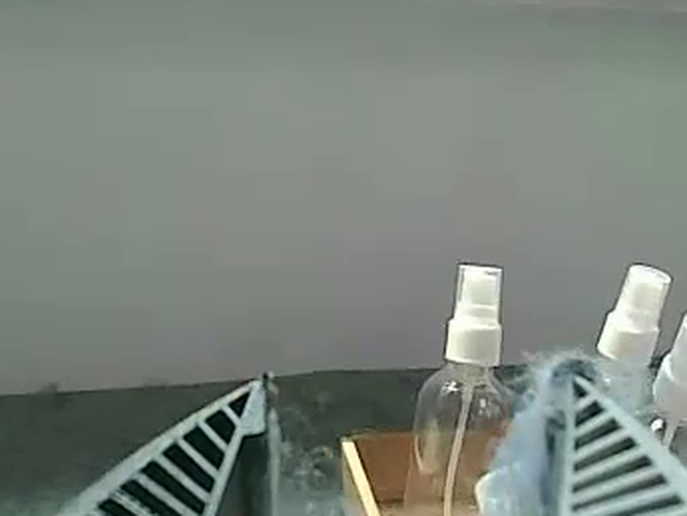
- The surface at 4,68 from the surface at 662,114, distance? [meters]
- Around 0.380m, point to point.
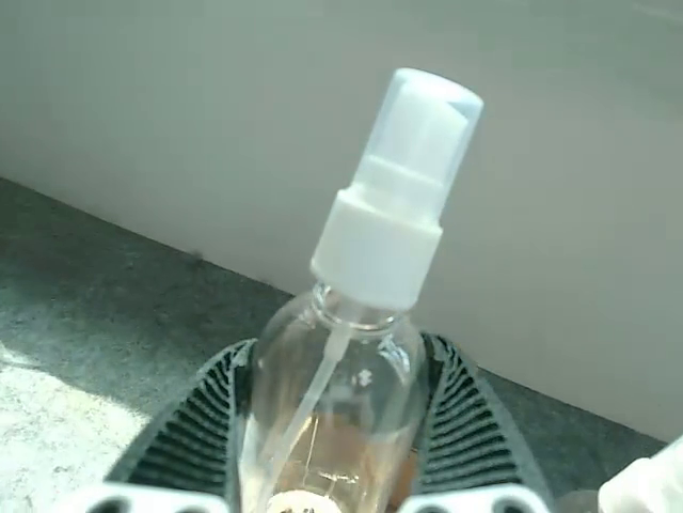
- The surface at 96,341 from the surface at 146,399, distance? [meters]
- Around 0.056m, point to point.
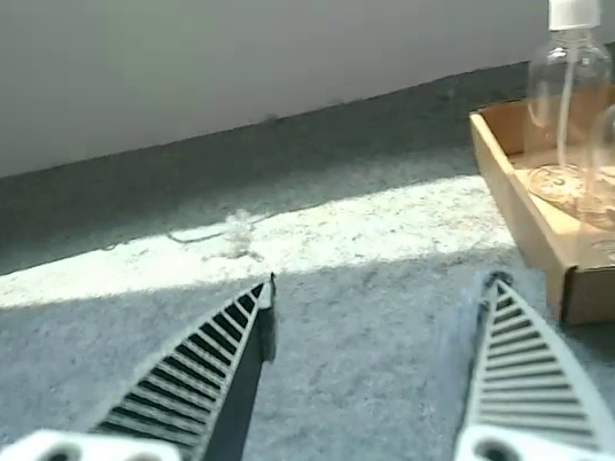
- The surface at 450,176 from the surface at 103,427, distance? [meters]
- Around 0.327m, point to point.
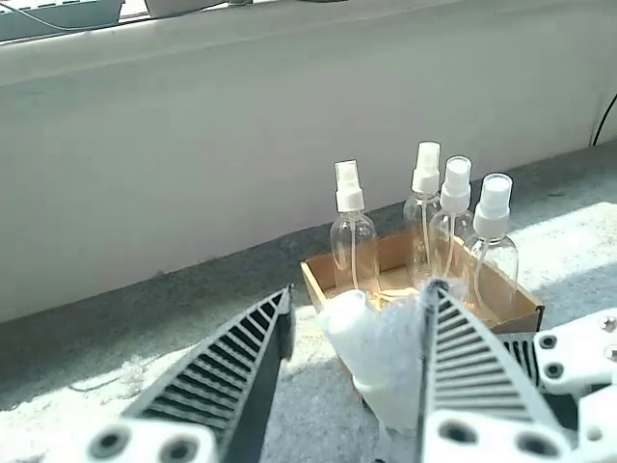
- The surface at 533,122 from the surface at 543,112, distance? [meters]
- Around 0.019m, point to point.
